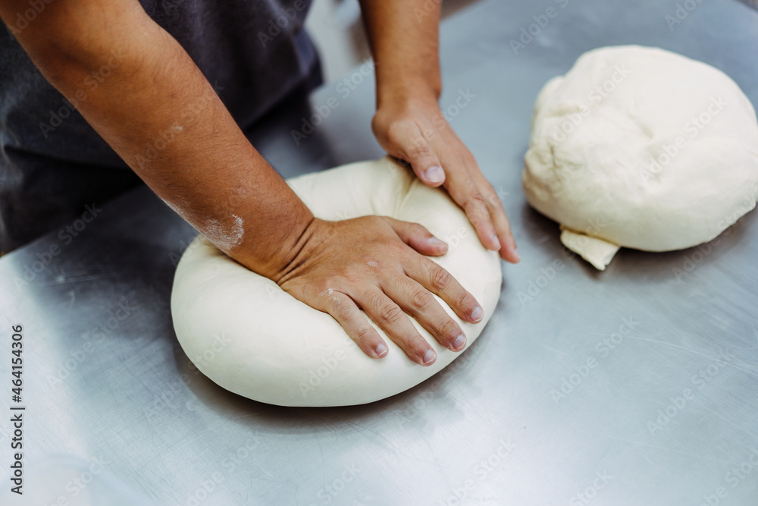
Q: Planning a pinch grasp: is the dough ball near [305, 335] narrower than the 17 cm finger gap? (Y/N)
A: N
